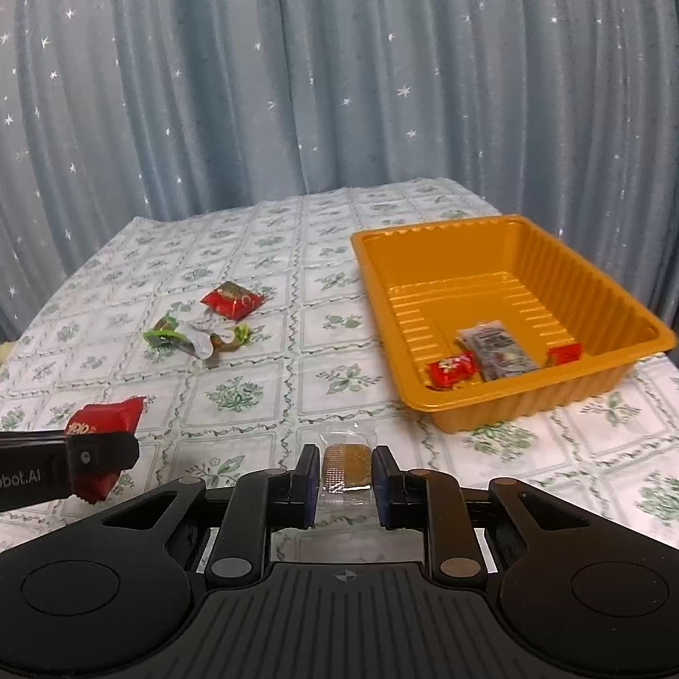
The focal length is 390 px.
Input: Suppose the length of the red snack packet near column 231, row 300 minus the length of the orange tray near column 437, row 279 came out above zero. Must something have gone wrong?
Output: yes
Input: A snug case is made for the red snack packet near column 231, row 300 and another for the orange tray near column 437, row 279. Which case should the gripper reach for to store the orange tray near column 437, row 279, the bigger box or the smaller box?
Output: the bigger box
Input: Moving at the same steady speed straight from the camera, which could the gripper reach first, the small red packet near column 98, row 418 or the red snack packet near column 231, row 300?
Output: the small red packet
